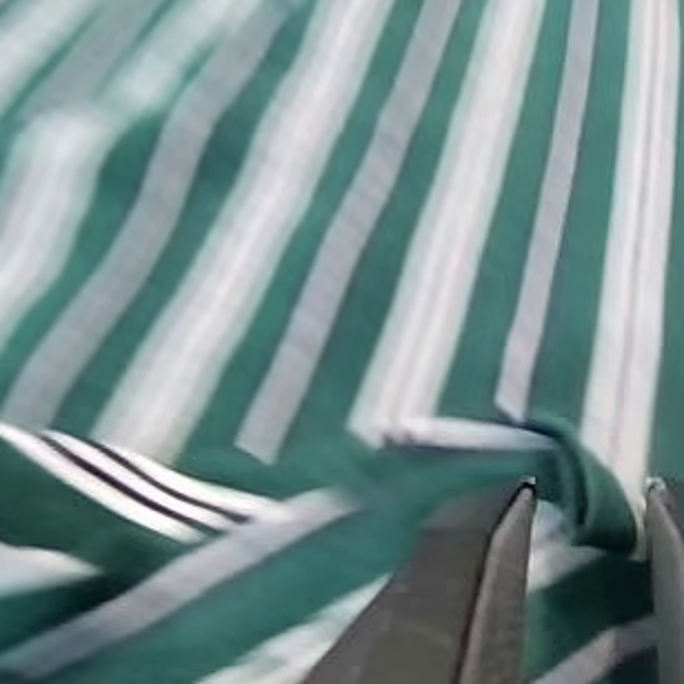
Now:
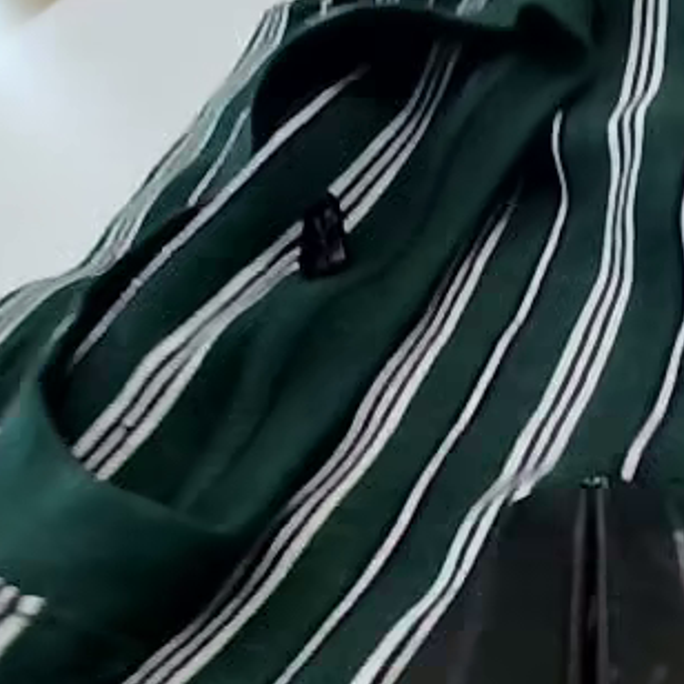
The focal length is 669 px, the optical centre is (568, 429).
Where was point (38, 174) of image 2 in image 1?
out of view
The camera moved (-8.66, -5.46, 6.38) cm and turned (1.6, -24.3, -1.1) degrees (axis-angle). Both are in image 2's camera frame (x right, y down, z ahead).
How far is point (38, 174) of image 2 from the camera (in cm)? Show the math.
Same point in image 1: out of view, so can't triangulate
Estimated depth ~ 28.5 cm
